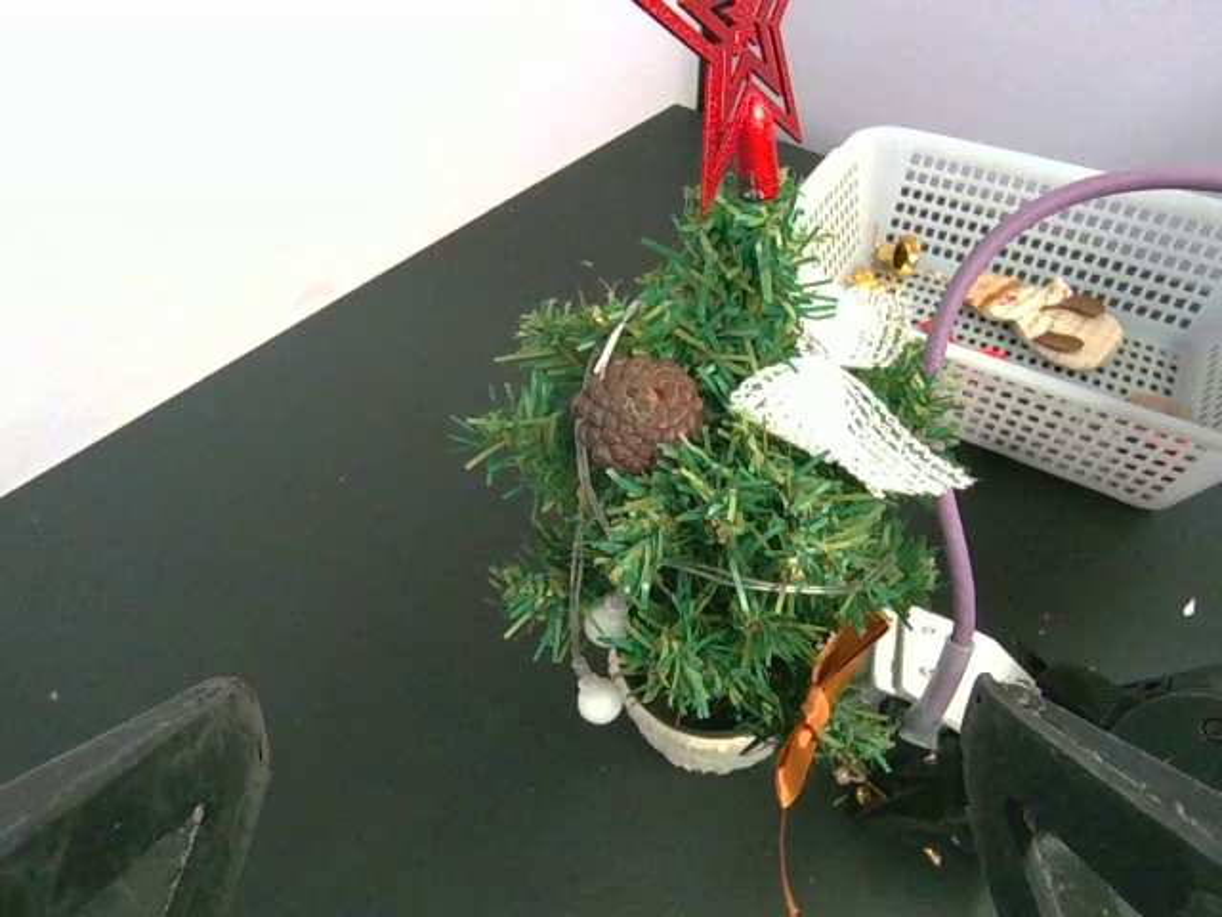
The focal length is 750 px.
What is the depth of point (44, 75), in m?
0.46
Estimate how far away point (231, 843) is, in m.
0.09
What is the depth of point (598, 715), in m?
0.25
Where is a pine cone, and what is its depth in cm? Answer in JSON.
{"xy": [642, 405], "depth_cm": 21.5}
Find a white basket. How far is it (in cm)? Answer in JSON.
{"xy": [1142, 249], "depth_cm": 57.7}
